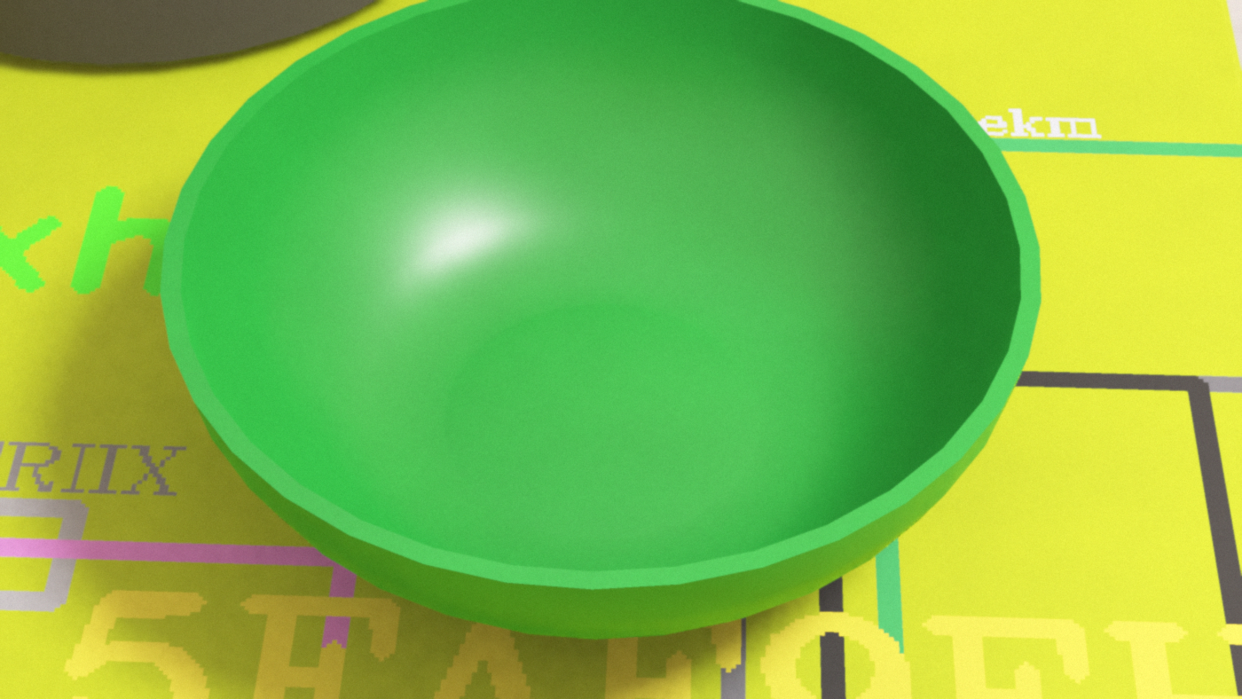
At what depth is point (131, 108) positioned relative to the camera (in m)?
0.458

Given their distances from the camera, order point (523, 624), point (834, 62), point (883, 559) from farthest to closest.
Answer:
point (834, 62), point (883, 559), point (523, 624)

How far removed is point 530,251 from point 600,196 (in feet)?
0.051

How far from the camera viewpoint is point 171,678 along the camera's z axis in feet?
1.207

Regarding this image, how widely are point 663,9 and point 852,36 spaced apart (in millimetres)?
33

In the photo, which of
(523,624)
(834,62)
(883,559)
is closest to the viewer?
(523,624)

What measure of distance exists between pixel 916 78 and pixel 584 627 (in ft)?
0.377

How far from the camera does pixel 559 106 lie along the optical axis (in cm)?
42.4

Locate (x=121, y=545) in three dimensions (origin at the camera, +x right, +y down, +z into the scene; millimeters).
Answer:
(-78, 31, 386)

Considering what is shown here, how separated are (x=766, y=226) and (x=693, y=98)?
0.025 m

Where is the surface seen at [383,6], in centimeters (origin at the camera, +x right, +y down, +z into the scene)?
(-4.6, -6.7, 47.9)

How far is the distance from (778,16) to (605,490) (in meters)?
0.085

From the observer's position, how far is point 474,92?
42.0cm

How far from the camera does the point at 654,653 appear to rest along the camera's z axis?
37.1 centimetres

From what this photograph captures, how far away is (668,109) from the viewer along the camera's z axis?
0.423 m

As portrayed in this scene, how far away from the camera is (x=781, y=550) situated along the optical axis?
1.083ft

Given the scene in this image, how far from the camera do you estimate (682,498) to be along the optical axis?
0.387 m

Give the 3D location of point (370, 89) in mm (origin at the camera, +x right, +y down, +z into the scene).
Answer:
(-42, -43, 410)

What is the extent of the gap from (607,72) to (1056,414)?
9.6 cm

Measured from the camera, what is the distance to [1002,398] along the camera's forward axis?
13.74 inches

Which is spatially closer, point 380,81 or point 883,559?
point 883,559

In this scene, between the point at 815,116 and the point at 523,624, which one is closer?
the point at 523,624

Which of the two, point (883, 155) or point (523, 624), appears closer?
point (523, 624)
